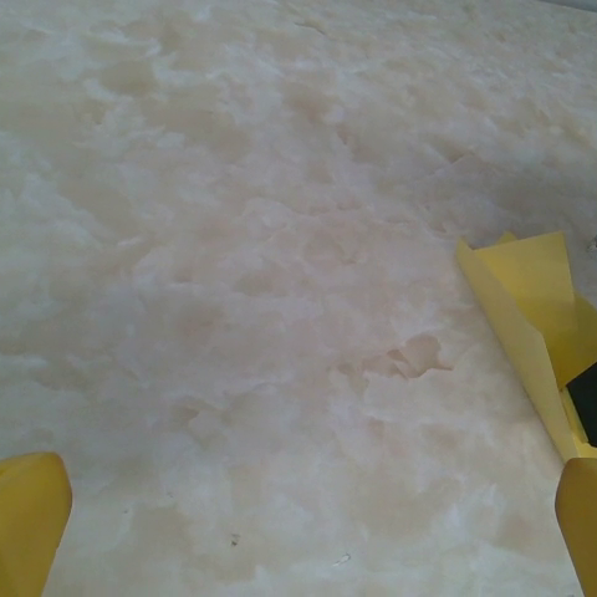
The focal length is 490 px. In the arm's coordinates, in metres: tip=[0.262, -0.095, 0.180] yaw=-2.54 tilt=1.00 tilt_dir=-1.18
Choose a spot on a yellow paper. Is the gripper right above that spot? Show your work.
Yellow paper: at (511, 274)
Spot straight below the gripper: (200, 535)
Offset right in the image ≈ 0.190 m
Offset up in the image ≈ 0.168 m
Image right, in the arm's axes = (cos(yaw), sin(yaw)) = (cos(-2.54), sin(-2.54)) = (-0.824, -0.566)
Image up, in the arm's axes = (-sin(yaw), cos(yaw)) = (0.566, -0.824)
Move = offset right × image right + offset up × image up = 0.190 × (-0.824, -0.566) + 0.168 × (0.566, -0.824) = (-0.061, -0.246) m
New position = tip + move = (0.262, -0.095) + (-0.061, -0.246) = (0.201, -0.341) m
Length of the move = √((-0.061)² + (-0.246)²) = 0.253 m
Lined up (within 0.02 m)? 0.253 ≥ 0.02, so no
